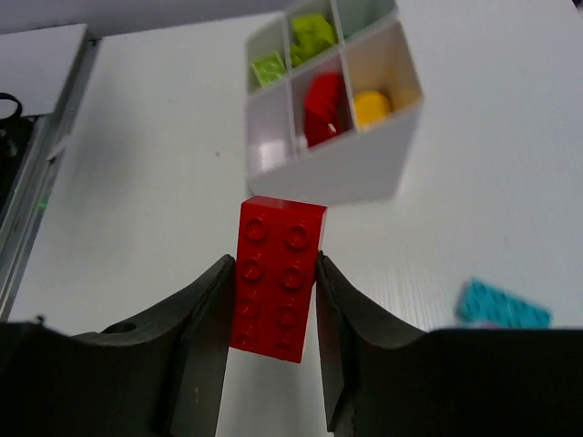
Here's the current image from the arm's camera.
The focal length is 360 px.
(1) Estimate depth: the spot at pixel (x=498, y=225).
Solution: 33.7 centimetres
(2) Which has the lower depth value, the spot at pixel (x=107, y=204) or the spot at pixel (x=257, y=401)?
Solution: The spot at pixel (x=257, y=401)
(3) Along the viewing direction, how far away is the spot at pixel (x=407, y=287)?
Solution: 32.4 centimetres
(4) Depth estimate for the spot at pixel (x=196, y=224), please.
Solution: 38.3 centimetres
